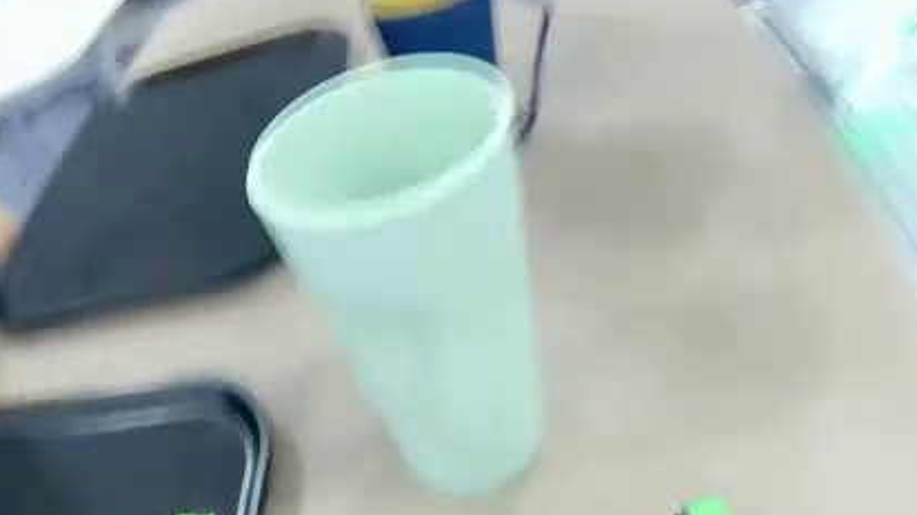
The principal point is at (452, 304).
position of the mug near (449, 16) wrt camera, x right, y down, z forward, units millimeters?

(0, -161, 425)

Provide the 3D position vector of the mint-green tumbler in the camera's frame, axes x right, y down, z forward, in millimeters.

(-5, 14, 274)

